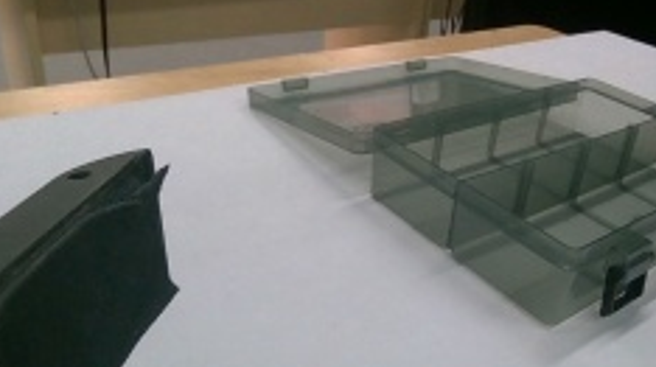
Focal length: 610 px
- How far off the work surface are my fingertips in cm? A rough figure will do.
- 12 cm
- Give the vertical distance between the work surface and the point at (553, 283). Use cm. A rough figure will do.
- 2 cm
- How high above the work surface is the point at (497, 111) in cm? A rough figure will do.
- 3 cm
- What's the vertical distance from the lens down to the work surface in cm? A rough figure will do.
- 18 cm
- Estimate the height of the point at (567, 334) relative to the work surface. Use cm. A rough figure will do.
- 0 cm
